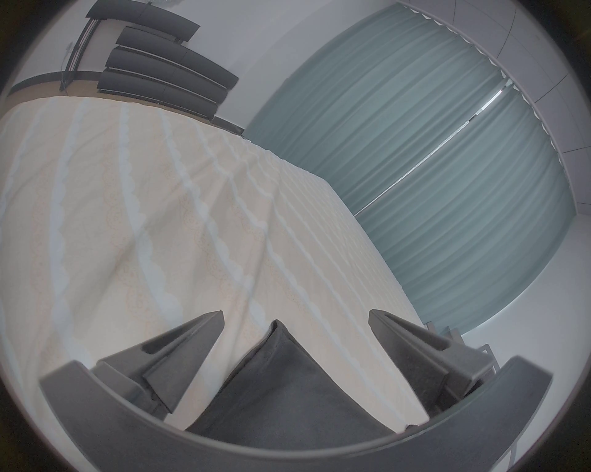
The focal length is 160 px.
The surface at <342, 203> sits 104.8cm from the camera.
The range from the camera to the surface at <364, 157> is 118.0cm.
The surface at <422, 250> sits 110.5cm from the camera.
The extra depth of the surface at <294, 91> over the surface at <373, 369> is 111.4cm.
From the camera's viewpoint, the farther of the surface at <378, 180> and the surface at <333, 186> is the surface at <333, 186>.
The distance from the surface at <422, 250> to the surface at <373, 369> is 128.1cm.
